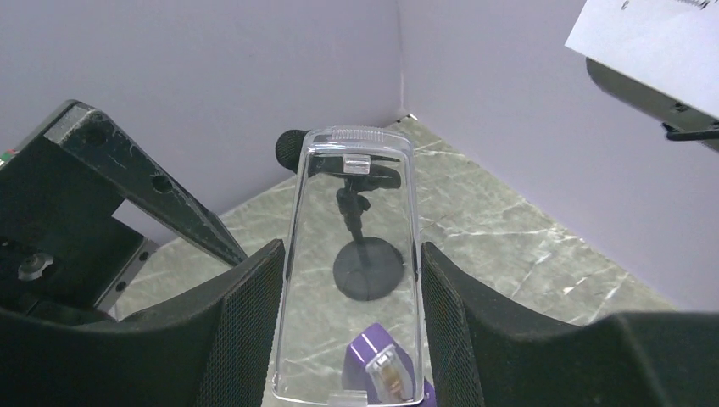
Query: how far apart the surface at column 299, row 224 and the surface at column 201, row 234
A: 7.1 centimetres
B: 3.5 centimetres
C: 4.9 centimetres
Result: A
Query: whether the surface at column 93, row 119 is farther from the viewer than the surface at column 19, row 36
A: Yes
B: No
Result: B
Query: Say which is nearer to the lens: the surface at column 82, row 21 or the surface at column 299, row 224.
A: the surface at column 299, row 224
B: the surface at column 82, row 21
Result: A
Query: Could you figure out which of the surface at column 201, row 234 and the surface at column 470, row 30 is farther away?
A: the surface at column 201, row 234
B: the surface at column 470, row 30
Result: B
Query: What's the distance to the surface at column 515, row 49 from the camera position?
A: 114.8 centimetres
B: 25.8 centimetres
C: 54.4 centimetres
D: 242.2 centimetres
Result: C
